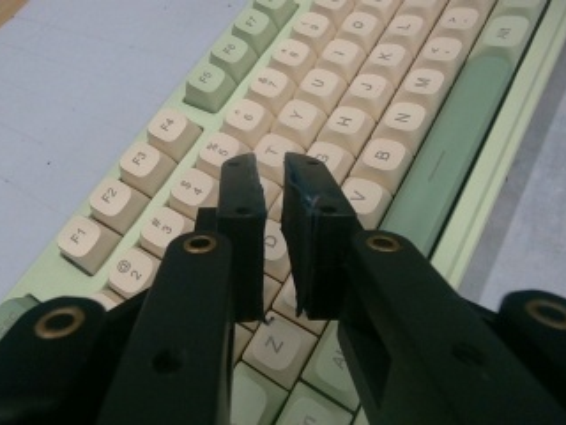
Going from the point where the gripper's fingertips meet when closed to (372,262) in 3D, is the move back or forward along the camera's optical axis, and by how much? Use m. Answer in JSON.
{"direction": "back", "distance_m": 0.034}

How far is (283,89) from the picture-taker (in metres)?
0.16

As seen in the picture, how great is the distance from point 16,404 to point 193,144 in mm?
128

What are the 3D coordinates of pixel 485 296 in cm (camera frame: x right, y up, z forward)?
(7.1, -3.0, 14.1)

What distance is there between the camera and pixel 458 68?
16.1 cm

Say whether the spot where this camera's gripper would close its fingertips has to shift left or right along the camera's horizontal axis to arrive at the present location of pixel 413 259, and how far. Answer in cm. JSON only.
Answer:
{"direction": "right", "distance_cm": 2.9}

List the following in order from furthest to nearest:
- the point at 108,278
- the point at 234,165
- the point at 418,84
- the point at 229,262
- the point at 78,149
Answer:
the point at 78,149 > the point at 418,84 > the point at 108,278 > the point at 234,165 > the point at 229,262

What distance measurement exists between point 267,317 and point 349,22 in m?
0.14

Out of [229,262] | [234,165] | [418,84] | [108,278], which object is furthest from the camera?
[418,84]

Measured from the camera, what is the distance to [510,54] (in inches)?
6.20

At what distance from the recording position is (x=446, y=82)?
0.16m

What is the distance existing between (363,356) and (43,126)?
24.6 centimetres

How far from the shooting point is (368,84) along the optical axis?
158 mm

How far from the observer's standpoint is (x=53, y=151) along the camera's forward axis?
0.722 feet

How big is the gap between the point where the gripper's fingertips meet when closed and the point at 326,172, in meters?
0.02

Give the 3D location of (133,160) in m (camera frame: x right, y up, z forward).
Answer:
(-0.060, 0.021, 0.150)

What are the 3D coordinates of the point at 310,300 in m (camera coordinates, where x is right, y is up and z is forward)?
(0.006, -0.020, 0.088)

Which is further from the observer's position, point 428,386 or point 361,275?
point 361,275

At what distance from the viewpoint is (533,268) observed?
143mm

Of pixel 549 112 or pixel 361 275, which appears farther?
pixel 549 112

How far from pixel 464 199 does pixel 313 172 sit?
6.5 centimetres

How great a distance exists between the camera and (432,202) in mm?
131

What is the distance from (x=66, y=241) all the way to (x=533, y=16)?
20.5 centimetres

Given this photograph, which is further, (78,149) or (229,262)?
(78,149)

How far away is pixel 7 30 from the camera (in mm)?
302

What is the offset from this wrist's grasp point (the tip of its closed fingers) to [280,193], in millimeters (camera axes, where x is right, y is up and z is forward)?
(4, 2, 33)

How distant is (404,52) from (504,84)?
4.0 centimetres
